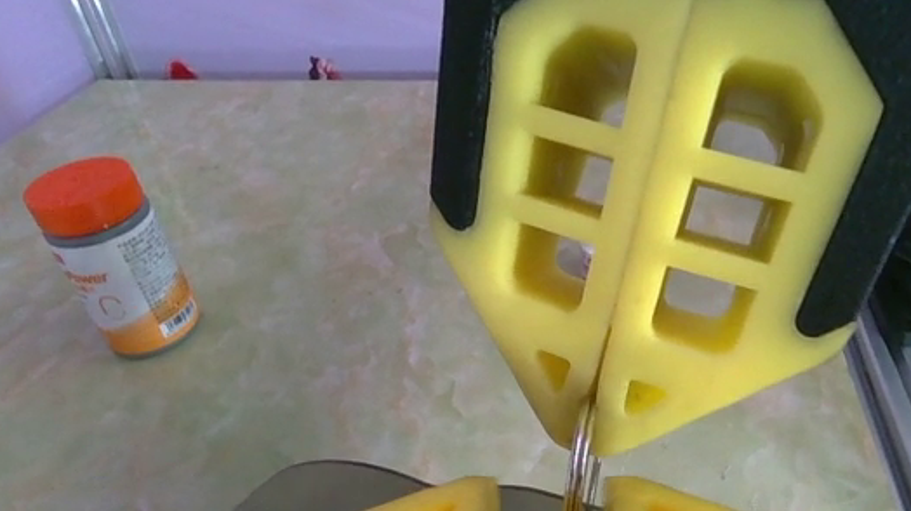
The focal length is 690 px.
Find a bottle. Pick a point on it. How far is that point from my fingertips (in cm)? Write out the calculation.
Where the fingertips would meet: at (548, 466), depth ≈ 9.5 cm
Bottle: at (108, 254), depth ≈ 35.8 cm
Forward = object depth − fingertip depth = 35.8 − 9.5 = 26.3 cm
Right of the fingertips ≈ -22.9 cm
Down from the fingertips ≈ -2.9 cm
Straight-line distance = √(forward² + right² + down²) = √(26.3² + (-22.9)² + (-2.9)²) = 35.0 cm
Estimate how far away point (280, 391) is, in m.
0.378
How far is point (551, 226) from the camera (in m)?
0.081
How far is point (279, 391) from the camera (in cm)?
37.9
